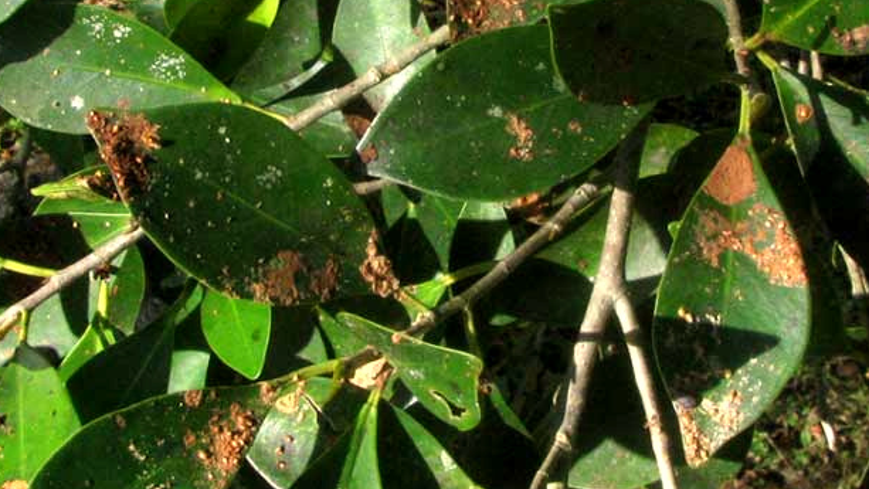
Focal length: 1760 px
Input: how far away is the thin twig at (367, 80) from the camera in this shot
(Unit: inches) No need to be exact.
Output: ~15 inches
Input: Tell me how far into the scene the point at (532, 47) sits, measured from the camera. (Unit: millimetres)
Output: ~325 millimetres
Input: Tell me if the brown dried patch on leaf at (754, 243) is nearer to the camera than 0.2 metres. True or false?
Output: false
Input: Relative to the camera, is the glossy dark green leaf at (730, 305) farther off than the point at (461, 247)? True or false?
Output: false
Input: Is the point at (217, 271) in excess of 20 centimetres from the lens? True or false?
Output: true
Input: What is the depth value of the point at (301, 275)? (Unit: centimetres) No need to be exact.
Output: ~35 centimetres
